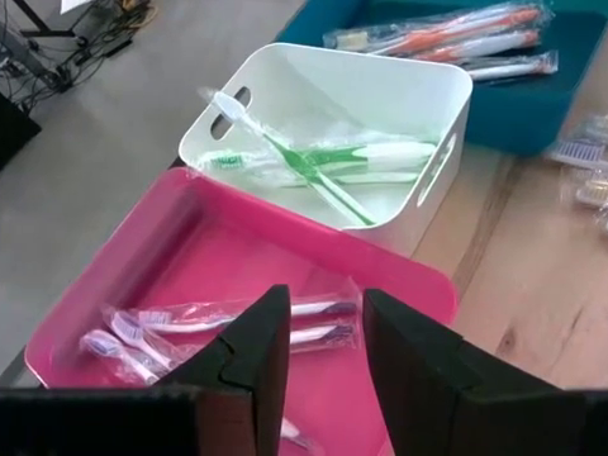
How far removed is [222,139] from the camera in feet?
1.184

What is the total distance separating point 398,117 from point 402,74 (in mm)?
42

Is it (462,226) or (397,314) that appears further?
(462,226)

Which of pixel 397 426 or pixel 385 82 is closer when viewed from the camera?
pixel 397 426

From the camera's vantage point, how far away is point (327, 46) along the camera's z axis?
0.427 m

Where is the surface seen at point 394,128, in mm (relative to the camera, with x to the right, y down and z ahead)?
(76, -84, 352)

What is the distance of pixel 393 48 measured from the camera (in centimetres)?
39.4

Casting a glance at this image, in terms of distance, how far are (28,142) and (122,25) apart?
94.0 cm

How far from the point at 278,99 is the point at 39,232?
6.220ft

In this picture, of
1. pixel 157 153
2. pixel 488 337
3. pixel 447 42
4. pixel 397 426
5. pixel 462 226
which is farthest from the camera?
pixel 157 153

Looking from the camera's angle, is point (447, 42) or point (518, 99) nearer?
point (518, 99)

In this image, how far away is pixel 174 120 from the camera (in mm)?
1935

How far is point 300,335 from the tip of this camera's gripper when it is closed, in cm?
18.5

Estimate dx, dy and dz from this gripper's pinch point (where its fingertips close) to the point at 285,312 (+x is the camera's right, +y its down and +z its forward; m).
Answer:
(-0.010, -0.002, -0.020)

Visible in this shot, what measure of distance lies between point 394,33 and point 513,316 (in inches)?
11.27

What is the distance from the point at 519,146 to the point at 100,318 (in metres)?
0.356

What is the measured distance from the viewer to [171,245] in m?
0.370

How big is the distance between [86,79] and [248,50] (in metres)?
1.124

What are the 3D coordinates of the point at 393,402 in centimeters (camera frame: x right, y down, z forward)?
(1.8, 3.5, 8.3)

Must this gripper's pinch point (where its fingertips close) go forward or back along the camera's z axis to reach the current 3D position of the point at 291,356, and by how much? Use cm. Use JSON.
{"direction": "forward", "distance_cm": 18.2}

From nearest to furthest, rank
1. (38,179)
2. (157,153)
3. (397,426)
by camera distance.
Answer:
(397,426), (157,153), (38,179)

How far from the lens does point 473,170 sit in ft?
1.077

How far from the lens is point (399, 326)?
0.081 metres

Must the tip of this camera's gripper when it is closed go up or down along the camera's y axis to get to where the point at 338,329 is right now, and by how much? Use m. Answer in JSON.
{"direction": "down", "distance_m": 0.050}

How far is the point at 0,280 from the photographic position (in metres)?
1.767

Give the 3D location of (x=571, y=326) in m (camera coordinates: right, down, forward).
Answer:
(0.162, 0.059, 0.252)

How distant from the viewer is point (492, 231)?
0.979ft
